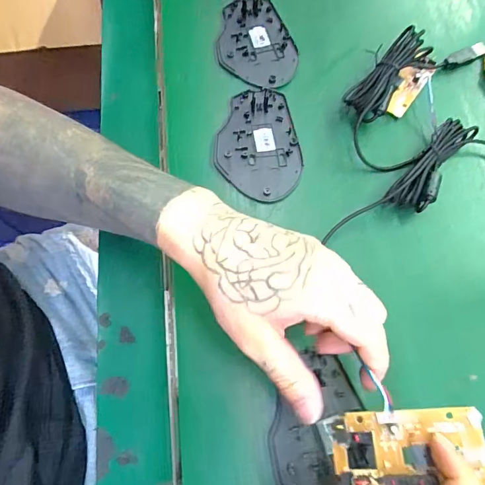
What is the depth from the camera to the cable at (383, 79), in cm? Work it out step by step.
Edge pixels: (348, 106), (424, 31)
True size across the line of sight ≈ 9.8 cm
Size in the image = √((424 - 348)² + (106 - 31)²) = 107 px
Focal length ≈ 400 px
Depth = focal length · true size / size in the image = 400 · 9.8 / 107 = 36.6 cm
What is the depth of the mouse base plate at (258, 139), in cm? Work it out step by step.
Edge pixels: (262, 88), (262, 203)
True size across the line of sight ≈ 10.1 cm
Size in the image = 203 - 88 = 115 px
Depth = focal length · true size / size in the image = 400 · 10.1 / 115 = 35.1 cm
